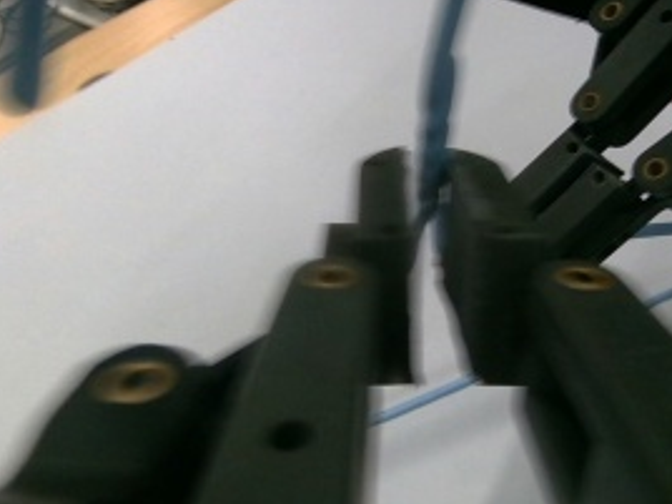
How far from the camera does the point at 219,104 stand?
37.1cm

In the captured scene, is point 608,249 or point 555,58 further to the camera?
point 555,58

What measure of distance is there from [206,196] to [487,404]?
0.191 meters

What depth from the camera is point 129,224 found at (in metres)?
0.310

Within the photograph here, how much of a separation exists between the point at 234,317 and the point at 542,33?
30.7 cm

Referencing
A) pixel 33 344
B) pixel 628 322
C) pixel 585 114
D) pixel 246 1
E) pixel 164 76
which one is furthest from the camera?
pixel 246 1

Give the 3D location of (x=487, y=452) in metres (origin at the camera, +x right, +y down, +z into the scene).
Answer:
(0.060, 0.079, 0.210)

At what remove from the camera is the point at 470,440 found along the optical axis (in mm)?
214

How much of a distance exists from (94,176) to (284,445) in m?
0.323

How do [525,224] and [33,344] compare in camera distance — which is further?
[33,344]

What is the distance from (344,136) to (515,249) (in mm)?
270

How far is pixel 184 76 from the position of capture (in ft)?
1.295

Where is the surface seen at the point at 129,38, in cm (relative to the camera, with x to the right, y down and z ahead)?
(-22.4, -23.3, 61.7)

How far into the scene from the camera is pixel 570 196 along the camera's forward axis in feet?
0.405

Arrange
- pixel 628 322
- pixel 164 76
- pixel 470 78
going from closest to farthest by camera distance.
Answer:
1. pixel 628 322
2. pixel 470 78
3. pixel 164 76

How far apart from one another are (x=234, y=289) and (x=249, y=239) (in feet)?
0.104

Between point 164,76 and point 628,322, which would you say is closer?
point 628,322

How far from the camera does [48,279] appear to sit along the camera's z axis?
11.50 inches

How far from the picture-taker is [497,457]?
209mm

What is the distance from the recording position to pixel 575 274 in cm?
7.3

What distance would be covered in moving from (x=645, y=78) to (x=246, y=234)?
216 mm

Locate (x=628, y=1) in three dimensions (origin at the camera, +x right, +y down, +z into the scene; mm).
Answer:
(68, -59, 120)

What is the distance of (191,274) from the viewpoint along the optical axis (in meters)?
0.283
